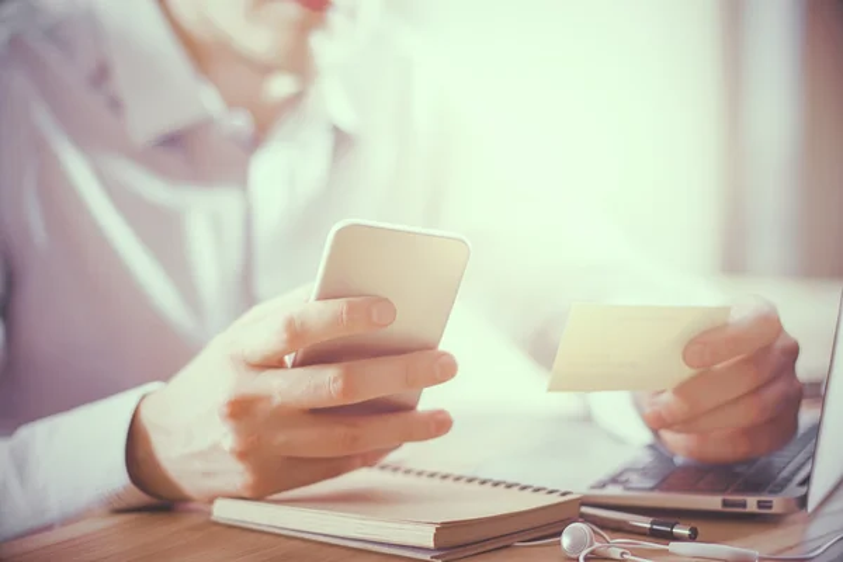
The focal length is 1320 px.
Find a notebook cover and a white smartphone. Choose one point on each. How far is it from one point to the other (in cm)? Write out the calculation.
Notebook cover: pixel (406, 510), depth: about 59.9 cm
White smartphone: pixel (395, 280), depth: about 61.6 cm
Gap across the image: about 10.5 cm
Depth gap = 61.6 - 59.9 = 1.7 cm
Straight-line distance = sqrt(gap across the image^2 + depth gap^2) = sqrt(10.5^2 + 1.7^2) = 10.6 cm
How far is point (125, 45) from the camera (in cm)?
86.5
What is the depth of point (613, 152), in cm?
76.4
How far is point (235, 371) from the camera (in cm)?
64.8
